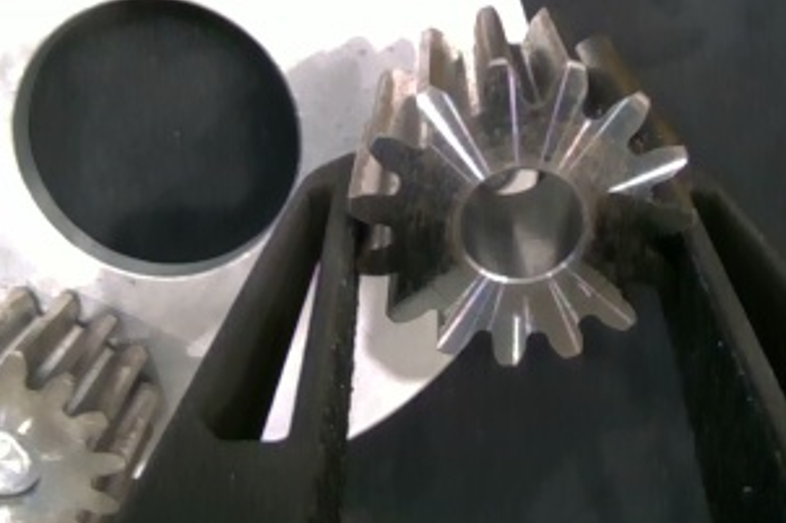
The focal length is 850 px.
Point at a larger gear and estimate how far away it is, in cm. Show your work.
Pixel: (493, 167)
Edges: (458, 351), (561, 37)
Apparent size = √((561 - 458)² + (351 - 37)²) = 330 px
True size ≈ 4.3 cm
Depth = focal length · true size / apparent size = 850 · 4.3 / 330 = 11.1 cm
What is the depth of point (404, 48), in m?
0.142
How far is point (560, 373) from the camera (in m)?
0.176
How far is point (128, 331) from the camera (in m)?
0.157
